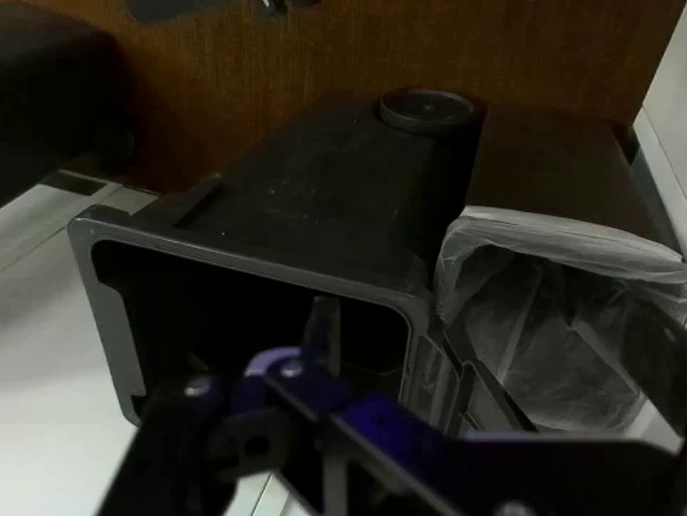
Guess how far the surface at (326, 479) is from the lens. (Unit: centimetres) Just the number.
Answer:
9.8
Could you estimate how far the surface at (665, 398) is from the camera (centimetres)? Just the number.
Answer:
13.0
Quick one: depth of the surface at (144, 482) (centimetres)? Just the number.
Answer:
8.6
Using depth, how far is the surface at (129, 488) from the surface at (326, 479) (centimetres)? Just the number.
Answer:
3.4
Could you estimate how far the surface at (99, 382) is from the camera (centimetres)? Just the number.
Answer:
123.6
